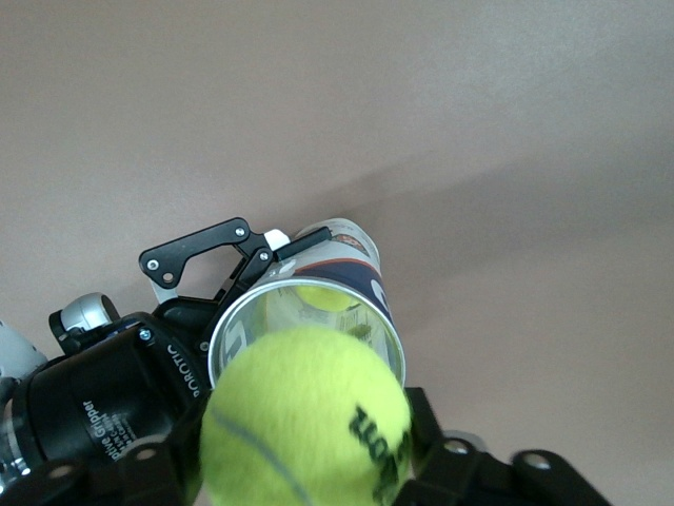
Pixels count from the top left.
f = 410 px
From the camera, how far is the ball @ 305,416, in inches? 4.4
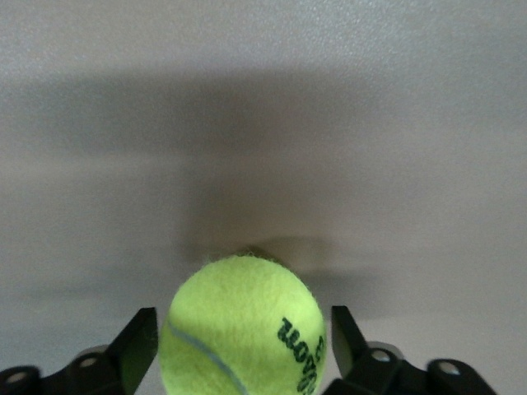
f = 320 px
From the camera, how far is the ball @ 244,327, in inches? 4.3
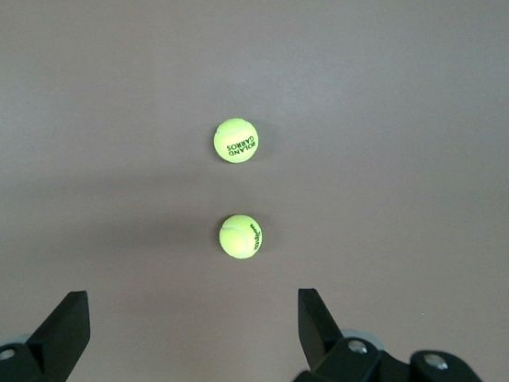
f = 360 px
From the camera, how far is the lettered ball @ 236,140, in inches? 20.6
